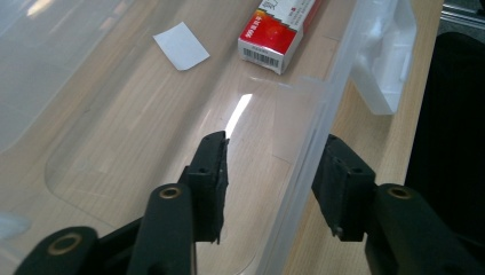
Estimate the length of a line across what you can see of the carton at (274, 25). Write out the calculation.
Real span ≈ 4.4 cm
Opposite edges: (253, 15), (301, 39)
Span in pixels = √((301 - 253)² + (39 - 15)²) = 54 px
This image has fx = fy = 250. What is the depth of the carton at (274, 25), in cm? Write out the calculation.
Distance from the camera = focal length × real span / span in pixels = 250 × 4.4 / 54 = 20.4 cm
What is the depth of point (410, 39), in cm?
14.9
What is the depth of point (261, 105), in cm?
20.3
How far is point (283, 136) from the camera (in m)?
0.191
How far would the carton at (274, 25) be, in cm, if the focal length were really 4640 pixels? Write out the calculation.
Distance from the camera = focal length × real span / span in pixels = 4640 × 4.4 / 54 = 378.1 cm
